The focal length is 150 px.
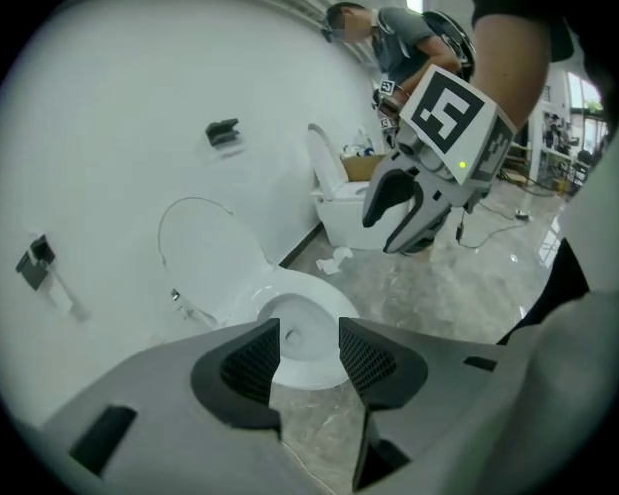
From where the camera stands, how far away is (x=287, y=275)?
58.0 centimetres

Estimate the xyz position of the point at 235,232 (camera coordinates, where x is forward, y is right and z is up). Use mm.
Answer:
(576, -301, 61)

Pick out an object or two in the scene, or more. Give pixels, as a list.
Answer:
- glossy grey stone floor (488, 282)

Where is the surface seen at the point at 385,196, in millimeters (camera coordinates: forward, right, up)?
(192, 106, 71)

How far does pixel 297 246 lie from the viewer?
138.1cm

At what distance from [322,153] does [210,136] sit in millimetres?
806

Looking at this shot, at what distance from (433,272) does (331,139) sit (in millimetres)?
1710

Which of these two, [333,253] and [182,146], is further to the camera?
[333,253]

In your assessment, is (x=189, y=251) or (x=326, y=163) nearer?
(x=189, y=251)

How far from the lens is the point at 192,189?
0.657 metres

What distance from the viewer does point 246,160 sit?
863 millimetres

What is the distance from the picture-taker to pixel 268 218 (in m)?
1.090

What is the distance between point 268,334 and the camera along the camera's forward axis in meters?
0.079

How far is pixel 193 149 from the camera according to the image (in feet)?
1.983

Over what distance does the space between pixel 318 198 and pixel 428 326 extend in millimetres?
1076

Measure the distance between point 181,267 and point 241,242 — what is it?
9.76 inches

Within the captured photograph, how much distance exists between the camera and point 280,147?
3.438 ft

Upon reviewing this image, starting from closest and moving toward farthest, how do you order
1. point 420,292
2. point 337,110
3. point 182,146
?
point 182,146 < point 420,292 < point 337,110
